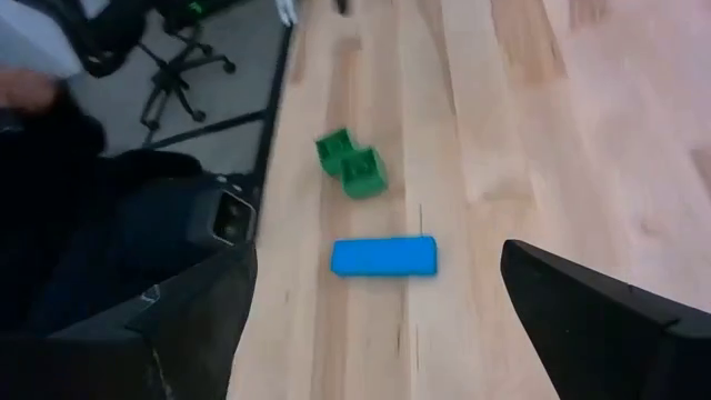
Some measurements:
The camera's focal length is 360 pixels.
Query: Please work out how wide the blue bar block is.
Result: 2.6 cm
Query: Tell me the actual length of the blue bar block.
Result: 7.6 cm
